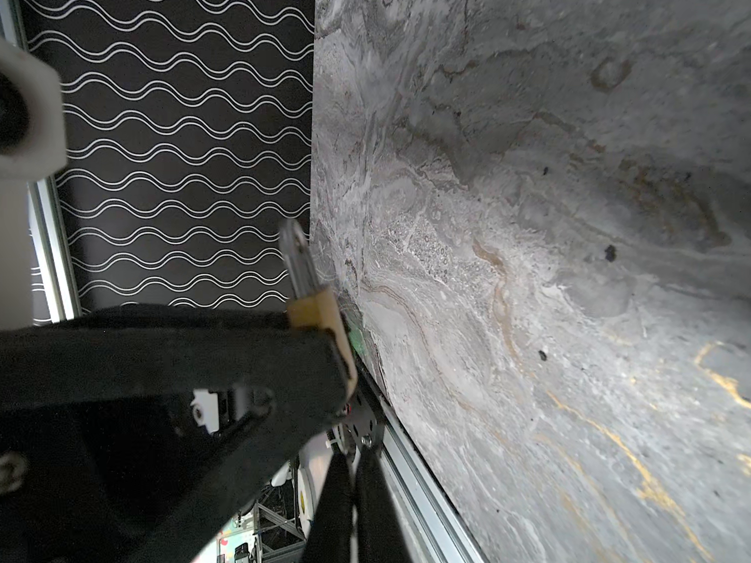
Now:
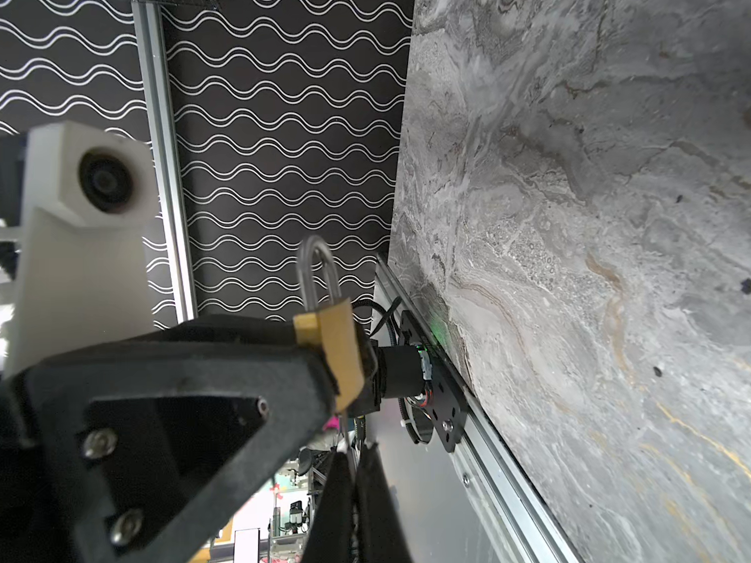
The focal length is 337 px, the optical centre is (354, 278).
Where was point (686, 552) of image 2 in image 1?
[583, 550]
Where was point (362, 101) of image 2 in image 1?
[271, 107]
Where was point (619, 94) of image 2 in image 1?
[487, 72]
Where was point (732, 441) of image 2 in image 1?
[613, 422]
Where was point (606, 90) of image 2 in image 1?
[476, 69]
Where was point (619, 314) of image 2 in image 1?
[505, 298]
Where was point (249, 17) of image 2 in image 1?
[132, 9]
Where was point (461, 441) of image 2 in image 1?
[381, 456]
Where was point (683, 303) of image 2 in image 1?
[558, 279]
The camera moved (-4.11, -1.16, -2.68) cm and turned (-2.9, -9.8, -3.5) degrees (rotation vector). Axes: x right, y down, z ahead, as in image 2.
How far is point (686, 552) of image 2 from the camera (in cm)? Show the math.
In image 1: (583, 550)
Lens distortion: small, but non-square pixels can throw off triangulation
Estimated depth ~ 16.1 cm
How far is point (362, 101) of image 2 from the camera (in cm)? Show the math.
In image 1: (271, 107)
Lens distortion: small, but non-square pixels can throw off triangulation
Estimated depth ~ 59.1 cm
